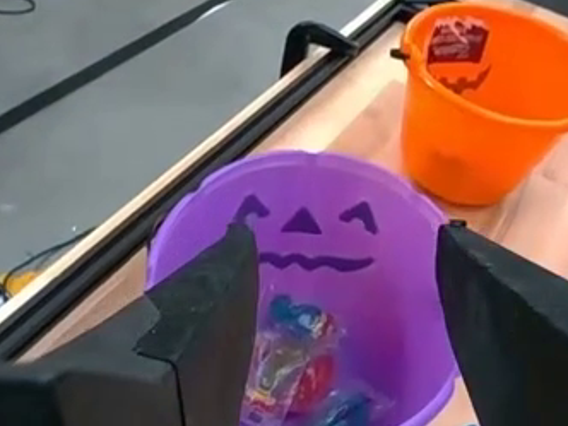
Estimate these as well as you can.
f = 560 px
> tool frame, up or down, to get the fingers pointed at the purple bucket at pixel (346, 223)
down
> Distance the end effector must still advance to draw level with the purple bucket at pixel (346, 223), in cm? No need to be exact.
24 centimetres
